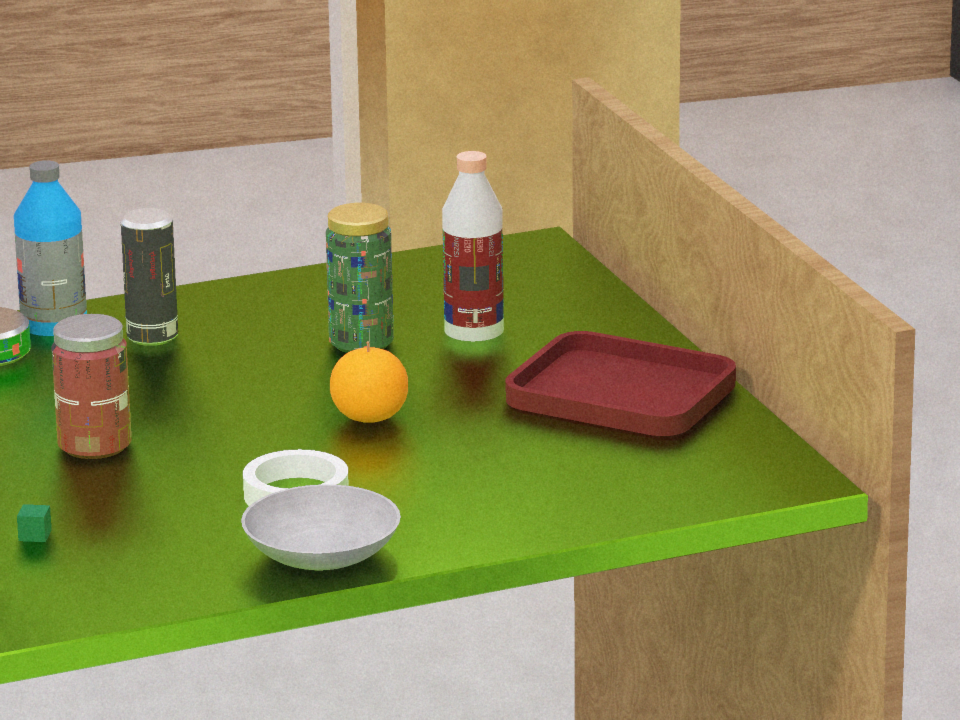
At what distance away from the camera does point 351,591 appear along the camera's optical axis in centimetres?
337.9

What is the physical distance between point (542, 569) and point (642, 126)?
2.347ft

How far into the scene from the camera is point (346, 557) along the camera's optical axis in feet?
11.076

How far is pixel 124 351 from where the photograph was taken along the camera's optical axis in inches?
142.49

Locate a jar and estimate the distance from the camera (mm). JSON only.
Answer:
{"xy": [359, 277], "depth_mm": 3828}

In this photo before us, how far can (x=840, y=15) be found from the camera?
693.4cm

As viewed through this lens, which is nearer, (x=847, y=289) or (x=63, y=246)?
(x=847, y=289)

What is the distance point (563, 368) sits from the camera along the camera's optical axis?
150.36 inches

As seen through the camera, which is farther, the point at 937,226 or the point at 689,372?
the point at 937,226

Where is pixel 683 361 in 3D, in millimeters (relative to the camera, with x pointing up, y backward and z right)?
(-2, -3814, 204)

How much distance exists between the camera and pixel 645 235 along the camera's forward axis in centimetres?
401.3

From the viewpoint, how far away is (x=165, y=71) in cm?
665.5

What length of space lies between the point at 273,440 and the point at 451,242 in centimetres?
32.0

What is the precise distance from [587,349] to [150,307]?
0.448 meters

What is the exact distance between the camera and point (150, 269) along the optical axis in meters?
3.858

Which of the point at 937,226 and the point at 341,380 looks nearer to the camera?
the point at 341,380

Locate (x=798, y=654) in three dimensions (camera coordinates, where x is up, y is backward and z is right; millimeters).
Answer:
(-295, -3805, 319)

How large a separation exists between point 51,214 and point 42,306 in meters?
0.100
